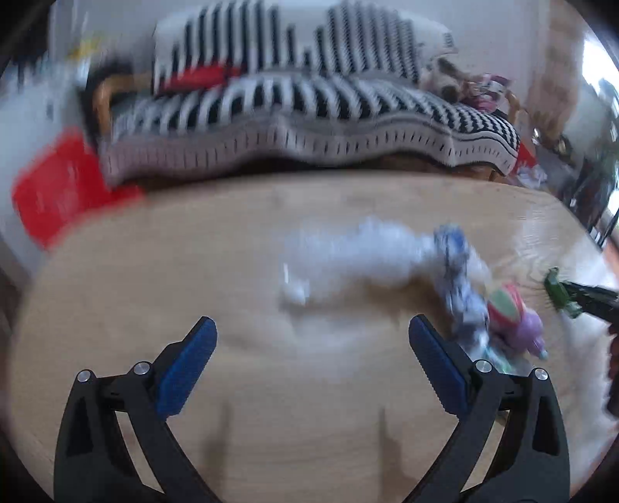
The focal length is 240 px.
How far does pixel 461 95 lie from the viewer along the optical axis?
0.68m

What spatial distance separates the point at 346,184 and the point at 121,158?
0.71 meters

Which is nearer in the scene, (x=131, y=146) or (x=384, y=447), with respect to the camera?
(x=384, y=447)

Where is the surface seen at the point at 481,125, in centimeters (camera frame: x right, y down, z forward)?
(64.5, -47.2, 62.5)

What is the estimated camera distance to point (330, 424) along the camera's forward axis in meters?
0.13

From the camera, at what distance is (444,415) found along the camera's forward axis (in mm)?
124

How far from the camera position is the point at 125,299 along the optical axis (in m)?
0.18

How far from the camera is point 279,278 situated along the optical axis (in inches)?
8.19

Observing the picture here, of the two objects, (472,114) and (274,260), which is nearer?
(274,260)

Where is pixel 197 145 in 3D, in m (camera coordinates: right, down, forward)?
(-0.319, -0.301, 0.575)

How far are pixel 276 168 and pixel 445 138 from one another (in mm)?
564

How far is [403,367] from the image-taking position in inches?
6.06

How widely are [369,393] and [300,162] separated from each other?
2.079 feet

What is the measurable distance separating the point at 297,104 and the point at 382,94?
0.940ft

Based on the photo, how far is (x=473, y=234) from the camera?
9.85 inches

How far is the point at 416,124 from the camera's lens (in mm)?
613

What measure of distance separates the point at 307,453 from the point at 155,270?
0.708ft

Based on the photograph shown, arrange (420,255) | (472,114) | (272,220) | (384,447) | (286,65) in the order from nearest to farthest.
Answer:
(384,447) < (420,255) < (272,220) < (472,114) < (286,65)

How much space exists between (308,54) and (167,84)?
0.63 m

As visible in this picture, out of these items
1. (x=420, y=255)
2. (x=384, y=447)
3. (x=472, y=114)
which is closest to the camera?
(x=384, y=447)

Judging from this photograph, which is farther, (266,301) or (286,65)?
(286,65)

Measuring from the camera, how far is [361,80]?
880 mm

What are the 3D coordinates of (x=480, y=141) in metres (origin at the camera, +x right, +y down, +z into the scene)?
(0.642, -0.412, 0.654)
